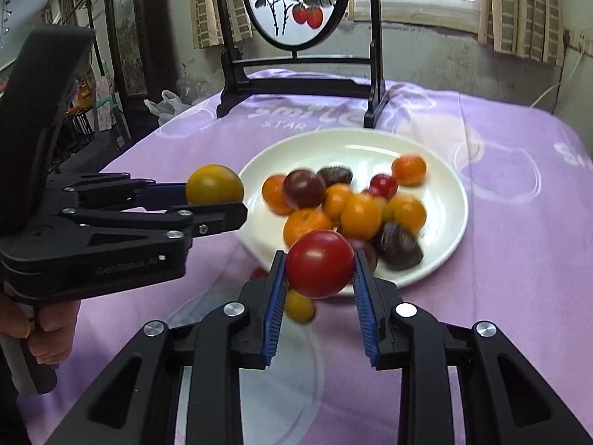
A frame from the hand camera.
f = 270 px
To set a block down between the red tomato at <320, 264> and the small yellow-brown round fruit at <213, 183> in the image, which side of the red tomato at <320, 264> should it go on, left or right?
left
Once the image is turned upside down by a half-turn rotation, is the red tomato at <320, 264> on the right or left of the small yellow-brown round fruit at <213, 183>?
left
